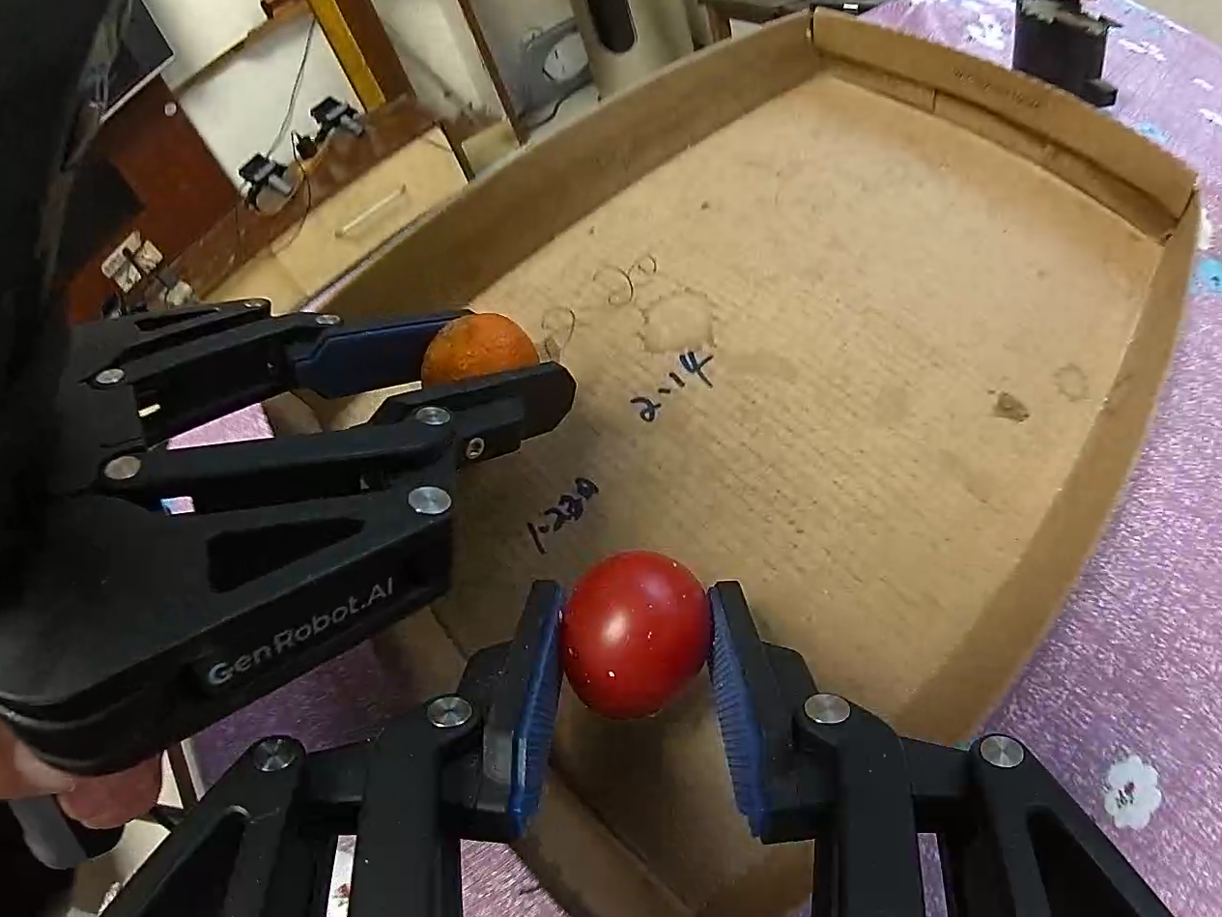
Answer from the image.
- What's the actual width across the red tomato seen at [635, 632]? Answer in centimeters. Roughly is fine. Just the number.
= 3
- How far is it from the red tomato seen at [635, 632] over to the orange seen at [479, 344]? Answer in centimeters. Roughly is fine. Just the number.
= 8
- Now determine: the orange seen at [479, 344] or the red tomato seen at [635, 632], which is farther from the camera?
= orange
